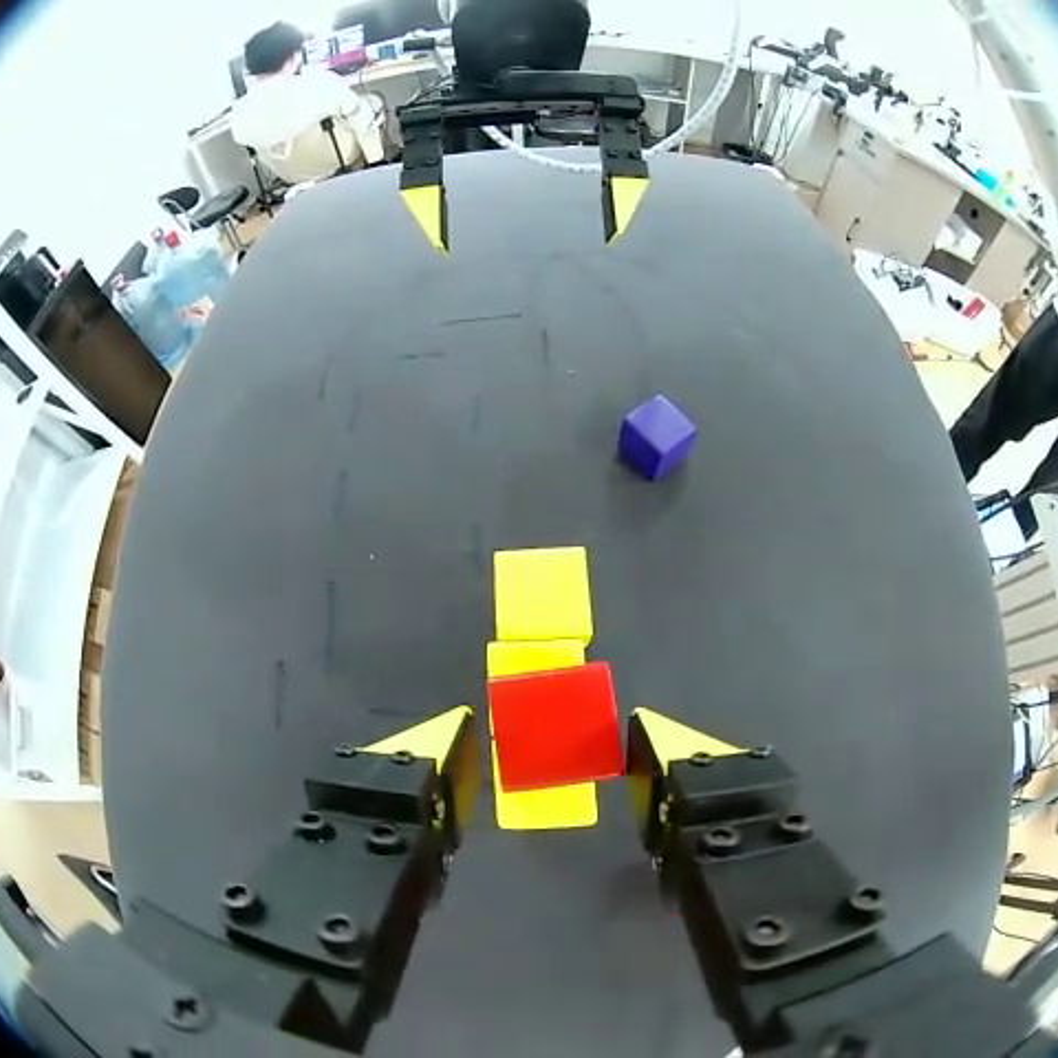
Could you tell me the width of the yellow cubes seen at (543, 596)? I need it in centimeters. 3.0 cm
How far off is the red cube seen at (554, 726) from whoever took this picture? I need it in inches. 4.3 in
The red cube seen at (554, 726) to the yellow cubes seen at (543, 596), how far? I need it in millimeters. 48 mm
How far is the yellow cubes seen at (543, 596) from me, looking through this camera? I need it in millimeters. 148 mm
